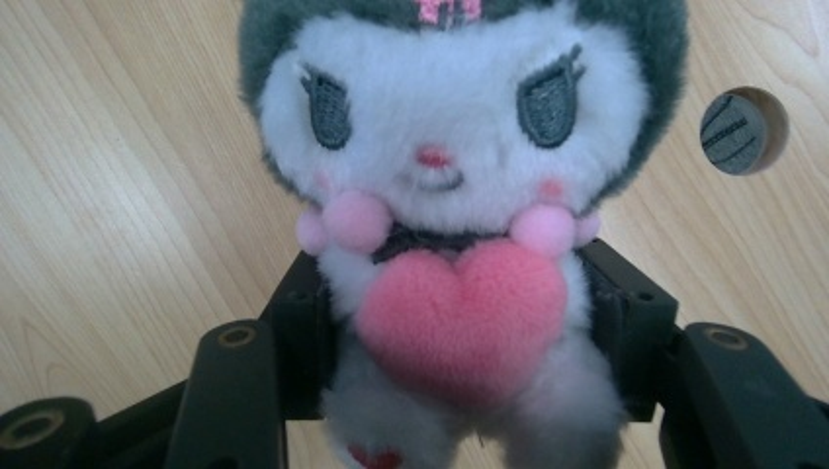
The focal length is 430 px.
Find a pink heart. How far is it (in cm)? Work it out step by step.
Position in the image: (458, 321)
Edges: (426, 391), (497, 241)
Apparent size = sqrt((497 - 426)^2 + (391 - 241)^2) = 166 px
Real size: about 2.6 cm
Depth = focal length * real size / apparent size = 430 * 2.6 / 166 = 6.7 cm
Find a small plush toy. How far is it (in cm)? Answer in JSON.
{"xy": [462, 116], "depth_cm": 6.0}
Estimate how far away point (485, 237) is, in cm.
6.9
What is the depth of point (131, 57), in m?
0.239
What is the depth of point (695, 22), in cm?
23.3
